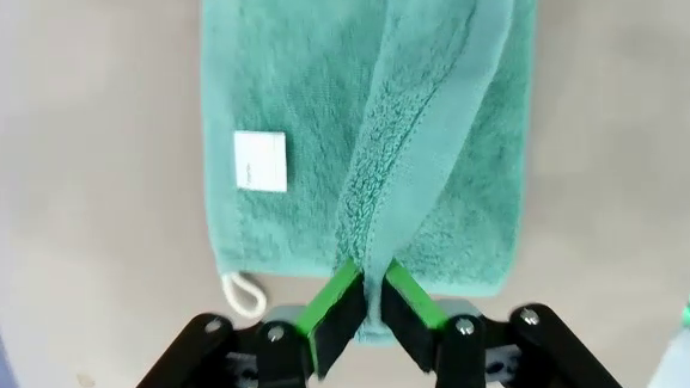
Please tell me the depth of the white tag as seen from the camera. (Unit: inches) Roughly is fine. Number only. 9
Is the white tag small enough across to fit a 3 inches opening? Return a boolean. true
